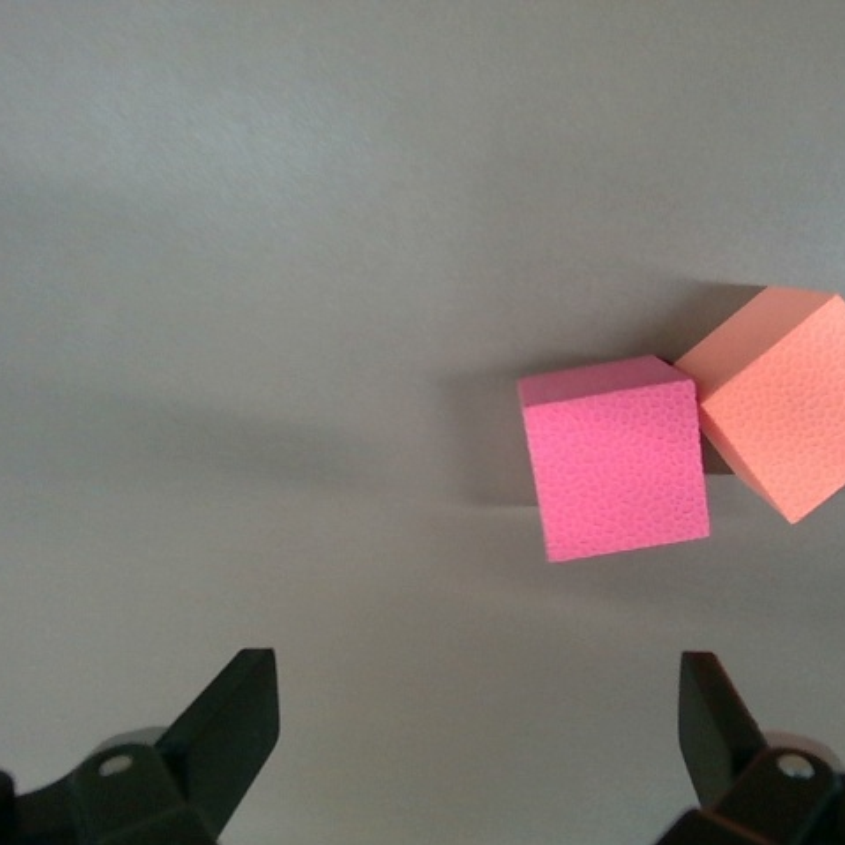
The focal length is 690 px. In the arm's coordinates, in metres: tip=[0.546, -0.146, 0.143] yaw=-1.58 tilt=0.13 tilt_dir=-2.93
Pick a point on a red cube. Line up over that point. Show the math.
Red cube: pixel (614, 457)
Going straight down, the gripper lands at: (487, 497)
Error right in the picture ≈ 0.047 m
Error up in the picture ≈ 0.033 m
Picture right, in the arm's axes = (cos(yaw), sin(yaw)) = (cos(-1.58), sin(-1.58)) = (-0.009, -1.000)
Picture up, in the arm's axes = (-sin(yaw), cos(yaw)) = (1.000, -0.009)
Move = error right × picture right + error up × picture up = 0.047 × (-0.009, -1.000) + 0.033 × (1.000, -0.009) = (0.033, -0.047) m
Goal = tip + move = (0.546, -0.146) + (0.033, -0.047) = (0.579, -0.193) m
Distance to move = √(0.033² + (-0.047)²) = 0.057 m
Already lined up (within 0.02 m)? 0.057 ≥ 0.02, so no
